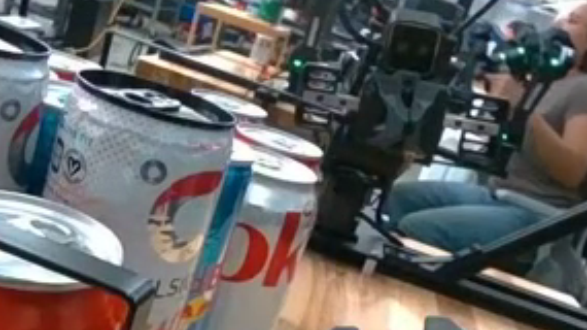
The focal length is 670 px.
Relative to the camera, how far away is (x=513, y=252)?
74.0 cm

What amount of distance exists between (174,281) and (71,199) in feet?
0.146

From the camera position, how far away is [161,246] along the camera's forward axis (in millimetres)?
214

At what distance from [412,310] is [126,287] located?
0.565m

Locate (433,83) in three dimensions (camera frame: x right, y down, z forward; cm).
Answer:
(12.5, -7.1, 60.3)

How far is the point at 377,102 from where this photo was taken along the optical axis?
58.6cm

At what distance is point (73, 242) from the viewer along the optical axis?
17.7 centimetres

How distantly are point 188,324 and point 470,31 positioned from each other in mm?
488

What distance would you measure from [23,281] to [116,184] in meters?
0.057

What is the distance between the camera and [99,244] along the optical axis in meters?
0.180

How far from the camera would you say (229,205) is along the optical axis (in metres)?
0.272

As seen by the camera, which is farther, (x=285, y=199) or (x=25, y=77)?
(x=285, y=199)

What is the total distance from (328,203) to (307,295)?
0.505 ft

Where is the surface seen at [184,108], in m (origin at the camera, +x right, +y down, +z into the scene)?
(-0.036, -0.018, 0.228)

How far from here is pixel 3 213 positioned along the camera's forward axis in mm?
181

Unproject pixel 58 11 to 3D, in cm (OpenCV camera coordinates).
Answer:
(-187.8, -121.4, 554.4)

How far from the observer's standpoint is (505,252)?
742mm

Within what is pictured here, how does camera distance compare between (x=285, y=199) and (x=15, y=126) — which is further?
(x=285, y=199)

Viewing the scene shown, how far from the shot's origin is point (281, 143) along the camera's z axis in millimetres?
395

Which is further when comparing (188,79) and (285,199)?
(188,79)

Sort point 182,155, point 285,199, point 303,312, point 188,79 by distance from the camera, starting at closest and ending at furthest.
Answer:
point 182,155
point 285,199
point 303,312
point 188,79

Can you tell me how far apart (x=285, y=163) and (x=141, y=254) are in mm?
143

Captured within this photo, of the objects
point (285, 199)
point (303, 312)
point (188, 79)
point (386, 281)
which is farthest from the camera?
point (188, 79)
